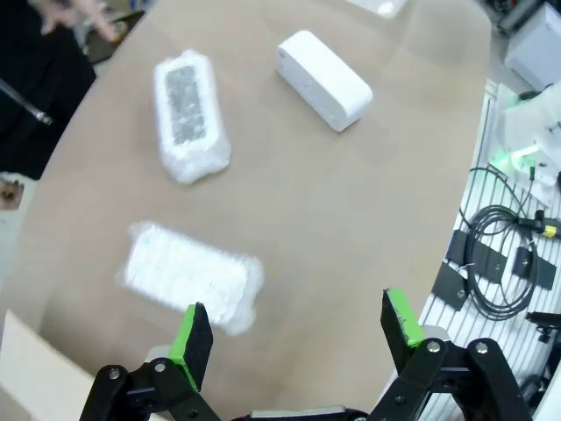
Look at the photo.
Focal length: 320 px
- what is distance of the point at (132, 379) to the camera
(A) 14.6 cm (B) 5.5 cm (C) 9.0 cm (D) 3.4 cm
- (C)
- Give the depth of the point at (144, 73) relative to the camera.
(A) 90.5 cm (B) 43.0 cm
- (B)
- How far does the point at (319, 193) lie from the point of view of this shot?
(A) 72.3 cm (B) 23.3 cm (C) 41.1 cm (D) 127.5 cm
- (C)
- Let me know the depth of the point at (210, 129).
(A) 69.3 cm (B) 36.6 cm (C) 131.0 cm
- (B)
- Can you tell me which is farther away, the point at (272, 292) or the point at (472, 23)?
(A) the point at (272, 292) (B) the point at (472, 23)
- (B)
